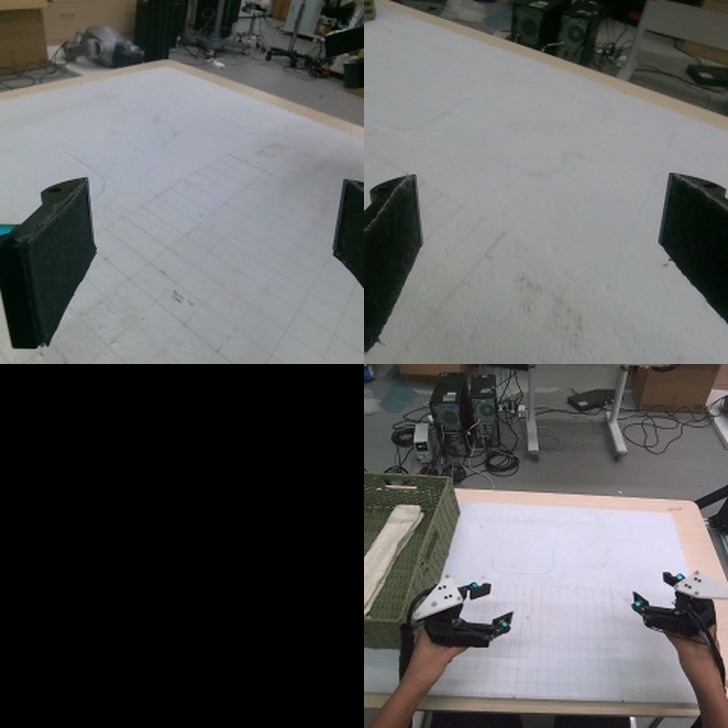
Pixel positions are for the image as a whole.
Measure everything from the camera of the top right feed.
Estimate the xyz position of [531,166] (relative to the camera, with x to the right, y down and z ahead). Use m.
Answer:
(-0.013, -0.014, 0.288)

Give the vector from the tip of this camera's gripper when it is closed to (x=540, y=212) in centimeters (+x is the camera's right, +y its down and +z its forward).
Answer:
(0.0, 1.7, 13.8)

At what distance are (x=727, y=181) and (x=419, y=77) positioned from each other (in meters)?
0.335

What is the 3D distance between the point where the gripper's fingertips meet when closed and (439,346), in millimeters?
113

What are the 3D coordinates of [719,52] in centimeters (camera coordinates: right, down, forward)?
(111.2, -84.1, 227.2)

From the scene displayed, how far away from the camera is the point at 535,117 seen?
0.344m

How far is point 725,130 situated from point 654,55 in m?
2.163

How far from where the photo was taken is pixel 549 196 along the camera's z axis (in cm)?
26.6

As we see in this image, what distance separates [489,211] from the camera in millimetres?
243

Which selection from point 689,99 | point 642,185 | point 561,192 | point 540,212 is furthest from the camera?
point 689,99

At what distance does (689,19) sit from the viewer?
166.2 centimetres

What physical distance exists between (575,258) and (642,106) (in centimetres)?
23.4

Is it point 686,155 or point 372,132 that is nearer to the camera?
point 372,132

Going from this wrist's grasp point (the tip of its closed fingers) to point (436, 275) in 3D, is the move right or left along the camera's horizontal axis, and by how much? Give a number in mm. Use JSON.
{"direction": "left", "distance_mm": 64}

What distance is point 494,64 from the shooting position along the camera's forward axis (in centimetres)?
42.0

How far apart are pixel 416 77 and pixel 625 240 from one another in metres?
0.289

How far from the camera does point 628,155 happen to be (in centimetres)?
32.2

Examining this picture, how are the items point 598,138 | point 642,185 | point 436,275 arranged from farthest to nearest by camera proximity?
point 598,138 → point 642,185 → point 436,275

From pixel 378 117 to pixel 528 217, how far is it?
0.183 m

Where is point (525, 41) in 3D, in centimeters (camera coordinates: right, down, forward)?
(-10.8, -71.2, 166.7)

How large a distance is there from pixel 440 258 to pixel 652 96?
0.365 metres

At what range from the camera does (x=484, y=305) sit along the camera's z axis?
0.628ft

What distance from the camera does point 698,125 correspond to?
1.256 ft

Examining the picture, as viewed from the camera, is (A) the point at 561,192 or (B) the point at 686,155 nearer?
(A) the point at 561,192

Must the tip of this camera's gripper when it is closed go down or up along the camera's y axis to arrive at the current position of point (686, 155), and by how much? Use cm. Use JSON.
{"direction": "up", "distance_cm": 3.2}

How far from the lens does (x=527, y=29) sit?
162.6cm

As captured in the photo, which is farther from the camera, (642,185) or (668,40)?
(668,40)
